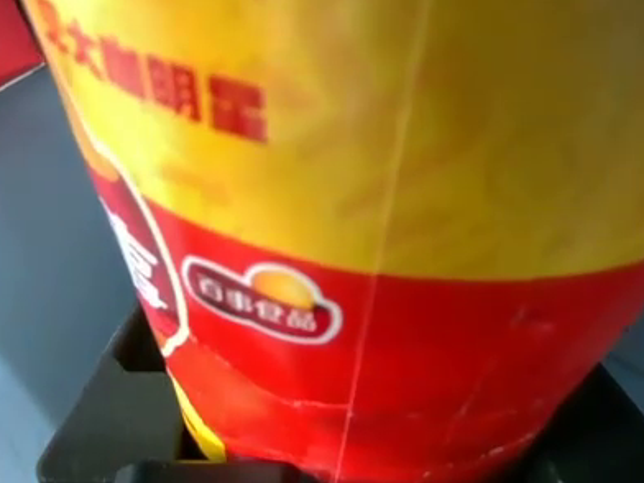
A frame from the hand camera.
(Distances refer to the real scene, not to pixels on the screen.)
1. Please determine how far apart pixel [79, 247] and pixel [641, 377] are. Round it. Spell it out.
Ten inches.
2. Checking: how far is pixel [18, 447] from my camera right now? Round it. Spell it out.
Eight inches.
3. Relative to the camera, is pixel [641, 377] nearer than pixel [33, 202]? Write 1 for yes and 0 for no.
1
